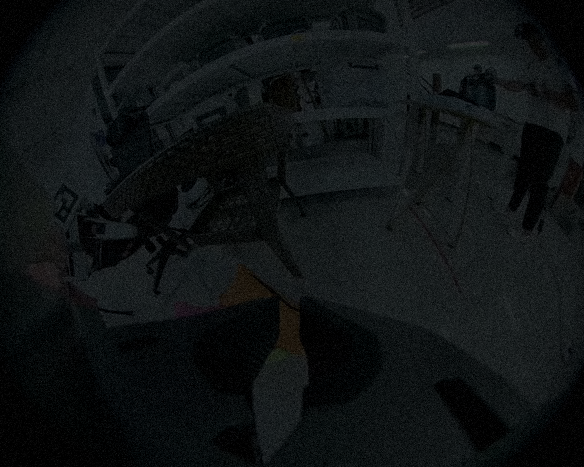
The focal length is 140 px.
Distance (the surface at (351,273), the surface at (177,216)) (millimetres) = 1611
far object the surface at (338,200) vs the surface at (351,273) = surface at (338,200)
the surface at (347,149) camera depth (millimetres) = 1187
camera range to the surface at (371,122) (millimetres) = 951
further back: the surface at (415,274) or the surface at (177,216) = surface at (177,216)
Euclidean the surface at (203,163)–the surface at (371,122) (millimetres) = 1434
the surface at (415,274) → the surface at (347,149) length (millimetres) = 1199
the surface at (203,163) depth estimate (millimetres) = 174
